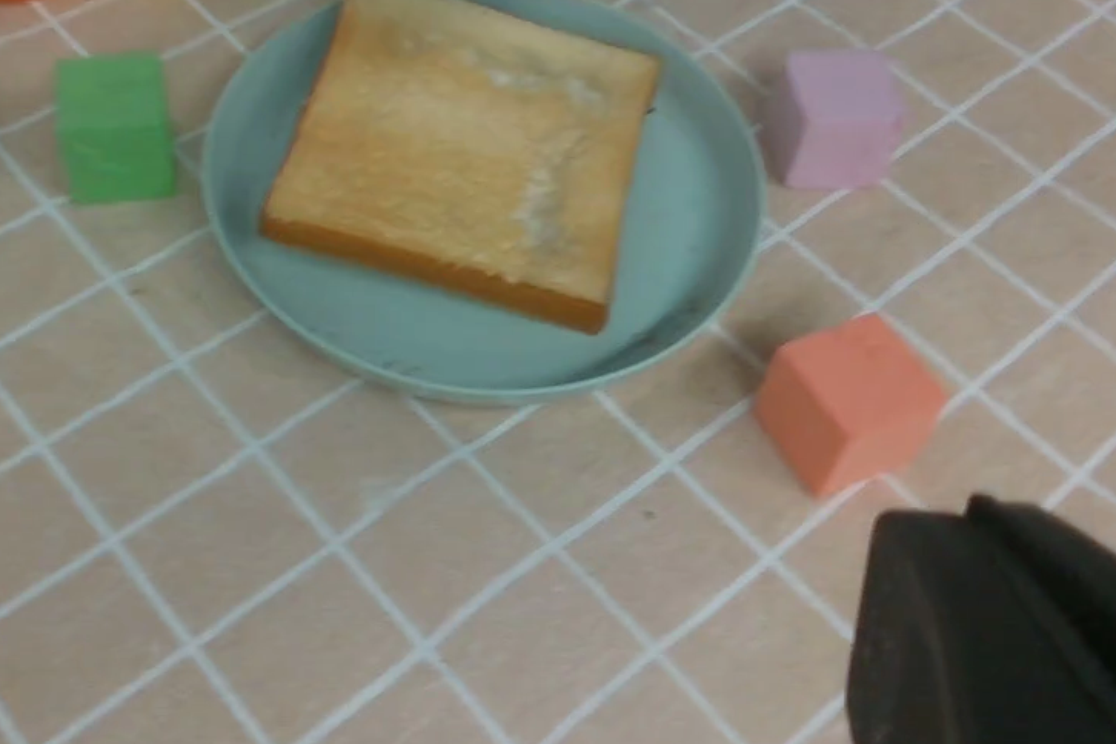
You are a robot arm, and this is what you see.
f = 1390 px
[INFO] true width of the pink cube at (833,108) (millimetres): 48
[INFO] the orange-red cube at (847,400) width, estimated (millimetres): 47
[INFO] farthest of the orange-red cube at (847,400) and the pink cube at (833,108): pink cube
